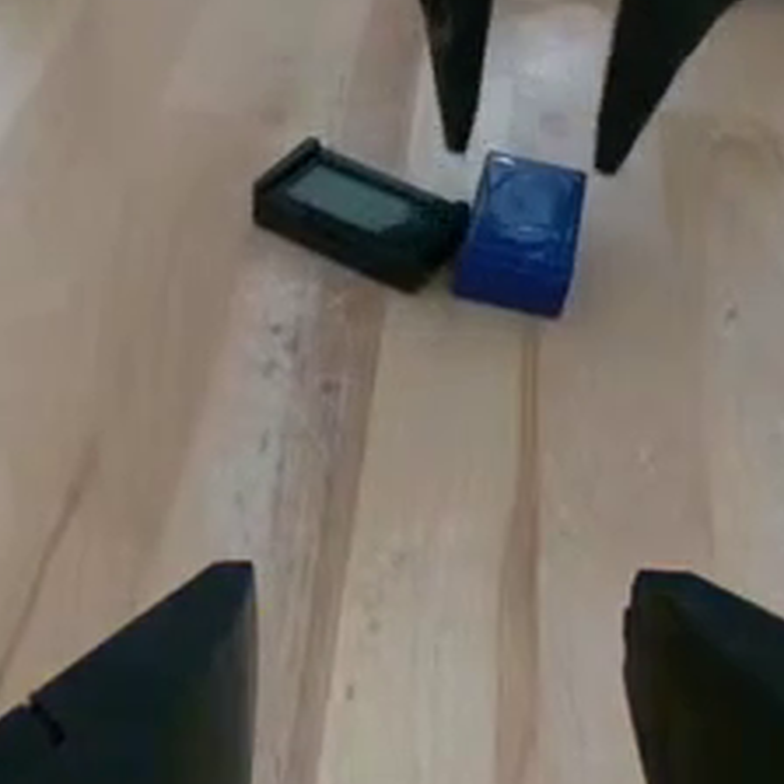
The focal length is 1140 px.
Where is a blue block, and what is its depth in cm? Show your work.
Pixel: (523, 232)
Opposite edges: (470, 222), (575, 247)
Apparent size = sqrt((575 - 470)**2 + (247 - 222)**2) = 108 px
True size ~ 3.3 cm
Distance = focal length * true size / apparent size = 1140 * 3.3 / 108 = 34.8 cm
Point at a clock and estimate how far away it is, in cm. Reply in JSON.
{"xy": [358, 204], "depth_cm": 36.2}
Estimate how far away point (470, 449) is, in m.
0.310
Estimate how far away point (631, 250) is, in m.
0.377
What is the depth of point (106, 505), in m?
0.287
